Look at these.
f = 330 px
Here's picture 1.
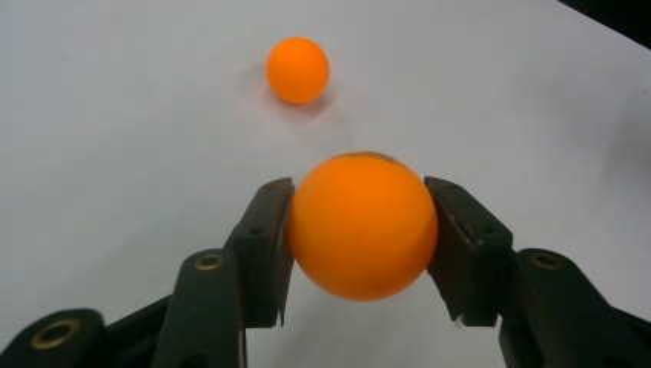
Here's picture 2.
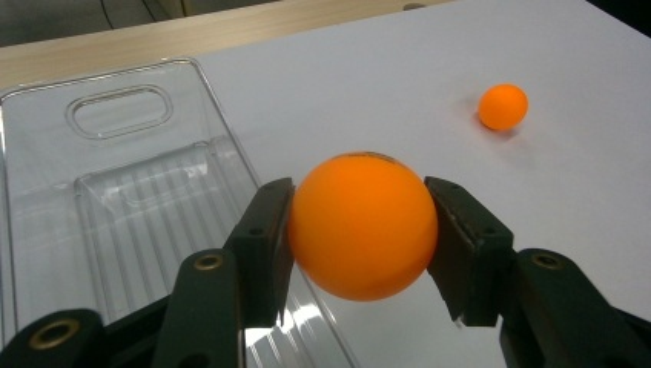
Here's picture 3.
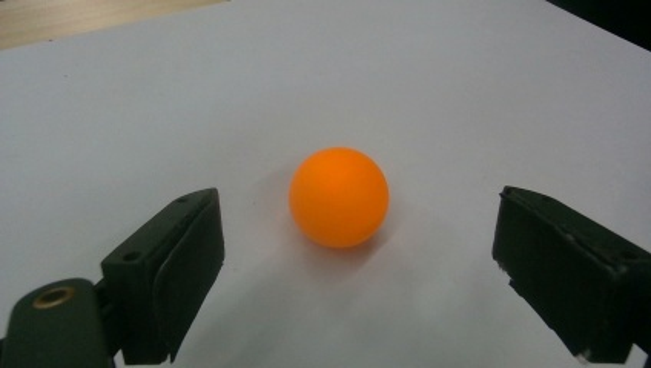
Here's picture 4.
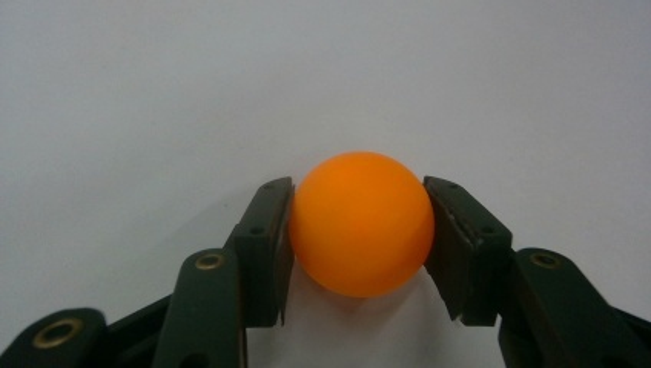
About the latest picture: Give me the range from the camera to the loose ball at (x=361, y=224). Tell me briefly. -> Roughly 6.7 cm from the viewpoint.
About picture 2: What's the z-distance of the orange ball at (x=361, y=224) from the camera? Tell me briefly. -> The camera is 6.6 cm from the orange ball at (x=361, y=224).
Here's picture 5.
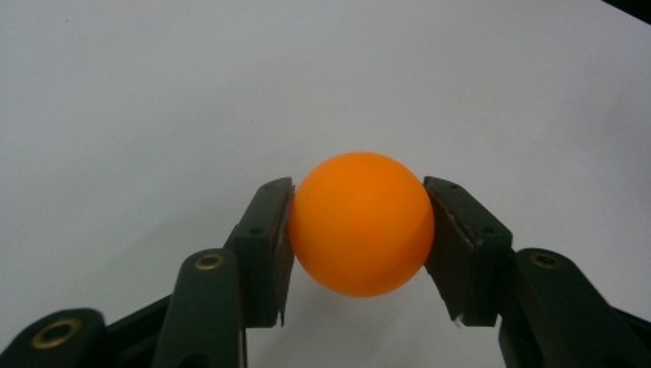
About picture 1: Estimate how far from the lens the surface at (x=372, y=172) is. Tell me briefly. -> It's 7.0 cm away.
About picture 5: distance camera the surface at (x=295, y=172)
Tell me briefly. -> Somewhere near 16.9 cm.
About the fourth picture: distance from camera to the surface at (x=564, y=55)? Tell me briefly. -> It's about 19.5 cm away.
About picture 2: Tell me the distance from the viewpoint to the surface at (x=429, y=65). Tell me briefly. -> Estimated at 35.1 cm.
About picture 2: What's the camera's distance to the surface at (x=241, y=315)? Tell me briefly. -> The depth is 6.2 cm.
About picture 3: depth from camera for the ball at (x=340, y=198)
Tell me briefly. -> 11.9 cm or so.
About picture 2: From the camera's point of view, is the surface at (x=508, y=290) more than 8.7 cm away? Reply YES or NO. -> NO
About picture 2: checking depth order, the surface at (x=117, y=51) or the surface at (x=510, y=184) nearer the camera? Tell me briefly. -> It looks like the surface at (x=510, y=184) is nearer.
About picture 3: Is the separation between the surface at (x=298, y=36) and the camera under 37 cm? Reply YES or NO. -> YES
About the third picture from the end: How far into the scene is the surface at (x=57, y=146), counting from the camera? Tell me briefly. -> Estimated at 15.2 cm.
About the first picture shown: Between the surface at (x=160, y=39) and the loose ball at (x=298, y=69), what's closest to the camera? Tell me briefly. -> The loose ball at (x=298, y=69) is the nearer one.
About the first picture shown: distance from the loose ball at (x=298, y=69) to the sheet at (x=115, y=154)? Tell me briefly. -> They're about 11.1 cm apart.
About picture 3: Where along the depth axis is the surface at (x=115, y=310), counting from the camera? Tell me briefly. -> It's roughly 6.2 cm from the lens.
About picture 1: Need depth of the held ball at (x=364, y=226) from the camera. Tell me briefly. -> It's 6.7 cm away.
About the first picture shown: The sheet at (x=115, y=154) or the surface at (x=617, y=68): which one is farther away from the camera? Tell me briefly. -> The surface at (x=617, y=68).
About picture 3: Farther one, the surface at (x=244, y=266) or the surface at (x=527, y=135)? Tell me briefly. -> The surface at (x=527, y=135) is deeper.
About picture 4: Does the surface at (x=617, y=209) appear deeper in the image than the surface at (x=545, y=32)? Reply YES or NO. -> NO
